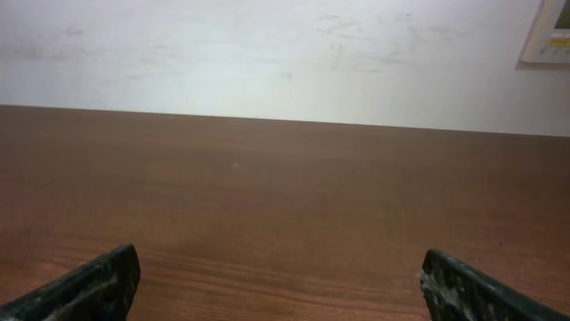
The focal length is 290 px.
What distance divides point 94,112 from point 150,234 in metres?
0.48

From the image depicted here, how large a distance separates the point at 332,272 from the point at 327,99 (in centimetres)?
38.9

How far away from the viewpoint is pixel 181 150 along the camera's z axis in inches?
20.26

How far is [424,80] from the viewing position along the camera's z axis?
55.2 cm

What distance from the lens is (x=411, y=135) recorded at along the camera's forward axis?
1.875ft

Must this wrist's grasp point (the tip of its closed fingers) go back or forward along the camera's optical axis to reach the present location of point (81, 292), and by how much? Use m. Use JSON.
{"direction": "back", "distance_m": 0.027}

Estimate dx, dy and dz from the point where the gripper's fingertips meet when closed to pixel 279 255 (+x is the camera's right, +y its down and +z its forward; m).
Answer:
(-0.004, 0.069, 0.217)

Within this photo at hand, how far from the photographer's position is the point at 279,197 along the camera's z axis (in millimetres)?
400

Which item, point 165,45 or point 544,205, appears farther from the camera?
point 165,45

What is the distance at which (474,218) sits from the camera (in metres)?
0.36

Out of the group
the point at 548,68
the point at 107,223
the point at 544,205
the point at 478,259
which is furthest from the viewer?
the point at 548,68

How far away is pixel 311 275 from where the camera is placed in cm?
28.9

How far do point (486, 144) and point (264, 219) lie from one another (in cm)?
45.2

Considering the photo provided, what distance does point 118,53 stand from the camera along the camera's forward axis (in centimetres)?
61.0

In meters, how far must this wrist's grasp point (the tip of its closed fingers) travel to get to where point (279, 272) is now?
0.21

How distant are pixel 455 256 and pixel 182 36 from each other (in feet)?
1.92

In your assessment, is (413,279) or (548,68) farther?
(548,68)

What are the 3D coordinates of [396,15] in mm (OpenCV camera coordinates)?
(201, -253, 506)

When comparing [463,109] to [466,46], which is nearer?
[466,46]

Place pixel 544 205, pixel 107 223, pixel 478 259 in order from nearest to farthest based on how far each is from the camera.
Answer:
1. pixel 478 259
2. pixel 107 223
3. pixel 544 205

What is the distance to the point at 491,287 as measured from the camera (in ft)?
0.22

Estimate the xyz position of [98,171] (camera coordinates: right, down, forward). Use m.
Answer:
(-0.291, 0.020, 0.453)

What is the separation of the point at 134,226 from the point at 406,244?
1.053ft

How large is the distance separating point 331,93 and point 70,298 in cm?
57.0

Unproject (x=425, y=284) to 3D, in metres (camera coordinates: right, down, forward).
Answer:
(0.046, 0.041, 0.094)

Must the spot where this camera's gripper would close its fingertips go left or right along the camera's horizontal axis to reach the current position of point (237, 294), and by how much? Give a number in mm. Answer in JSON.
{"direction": "left", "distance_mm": 42}

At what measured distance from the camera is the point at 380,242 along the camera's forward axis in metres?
0.33
